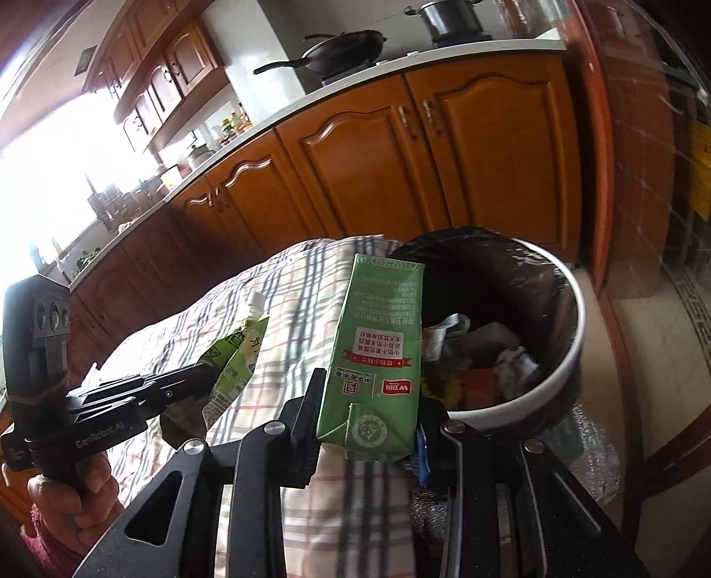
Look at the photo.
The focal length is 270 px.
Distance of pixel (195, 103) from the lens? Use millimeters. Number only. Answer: 1093
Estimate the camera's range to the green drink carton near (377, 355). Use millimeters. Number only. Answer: 97
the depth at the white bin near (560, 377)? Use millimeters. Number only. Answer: 131
